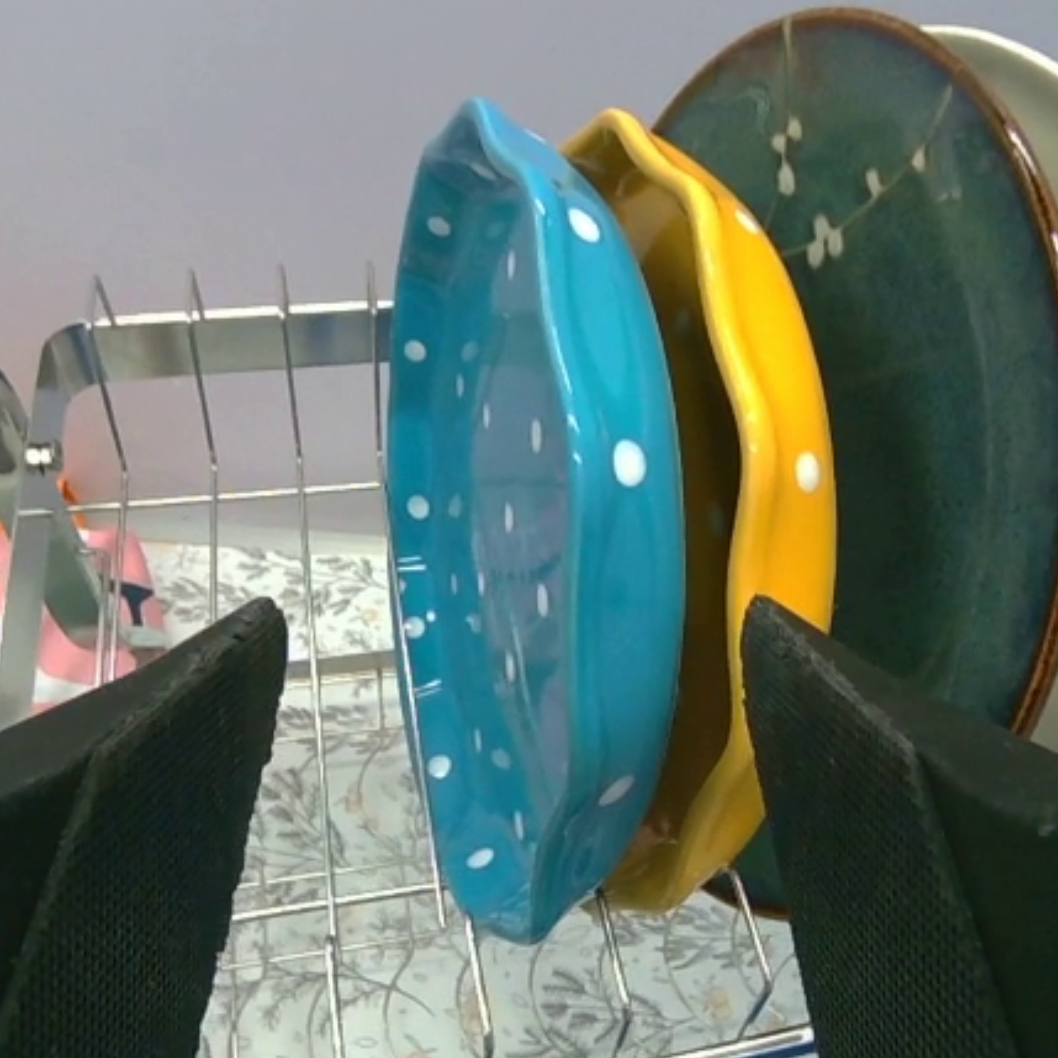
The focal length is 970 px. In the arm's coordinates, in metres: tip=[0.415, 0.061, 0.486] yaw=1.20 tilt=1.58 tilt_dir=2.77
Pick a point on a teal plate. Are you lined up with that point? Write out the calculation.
Teal plate: at (898, 196)
Spot straight below the gripper: (472, 880)
Gap right in the picture: about 0.079 m
Gap up in the picture: about 0.097 m
Picture right, in the arm's axes = (cos(yaw), sin(yaw)) = (cos(1.20), sin(1.20)) = (0.362, 0.932)
Picture up, in the arm's axes = (-sin(yaw), cos(yaw)) = (-0.932, 0.362)
Move = gap right * picture right + gap up * picture up = 0.079 * (0.362, 0.932) + 0.097 * (-0.932, 0.362) = (-0.062, 0.109) m
New position = tip + move = (0.415, 0.061) + (-0.062, 0.109) = (0.353, 0.170) m
Length of the move = sqrt((-0.062)^2 + 0.109^2) = 0.125 m
Lined up (within 0.02 m)? 0.125 >= 0.02, so no
